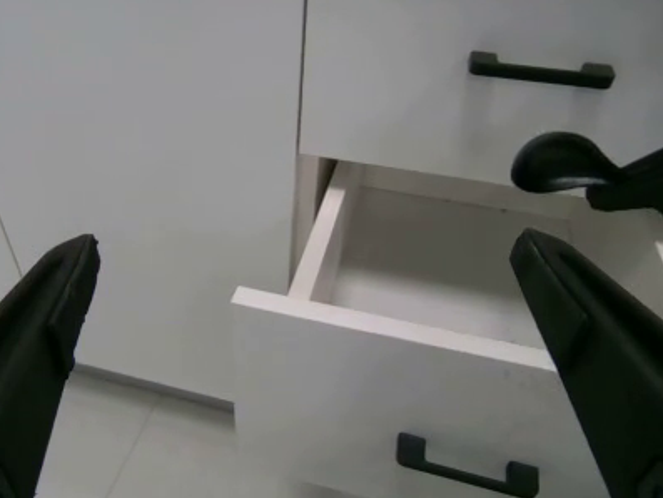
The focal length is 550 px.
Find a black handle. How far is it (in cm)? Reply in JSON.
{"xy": [540, 72], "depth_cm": 40.7}
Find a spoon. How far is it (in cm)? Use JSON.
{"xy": [560, 161], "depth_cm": 29.8}
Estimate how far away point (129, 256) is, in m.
0.669
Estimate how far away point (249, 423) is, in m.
0.461
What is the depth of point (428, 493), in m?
0.455
